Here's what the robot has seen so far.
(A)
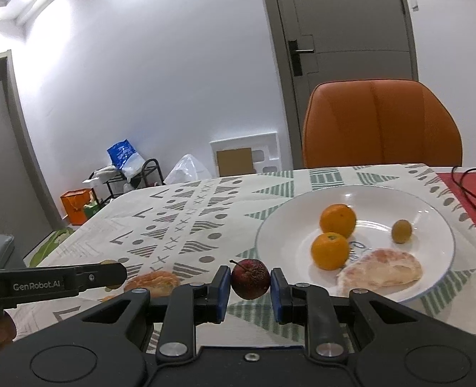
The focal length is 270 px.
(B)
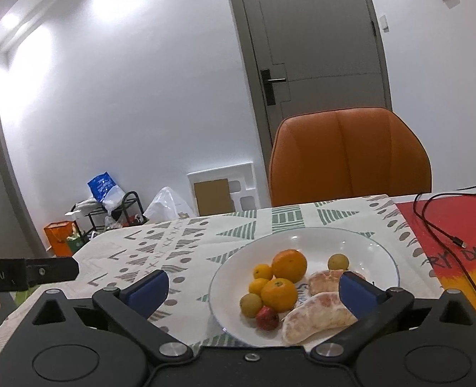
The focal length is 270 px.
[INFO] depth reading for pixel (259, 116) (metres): 1.626
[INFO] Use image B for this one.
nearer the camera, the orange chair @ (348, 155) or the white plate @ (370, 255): white plate
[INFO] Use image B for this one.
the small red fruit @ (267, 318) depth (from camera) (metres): 0.241
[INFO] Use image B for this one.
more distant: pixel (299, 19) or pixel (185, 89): pixel (185, 89)
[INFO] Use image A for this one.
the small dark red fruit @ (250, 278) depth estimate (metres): 0.125
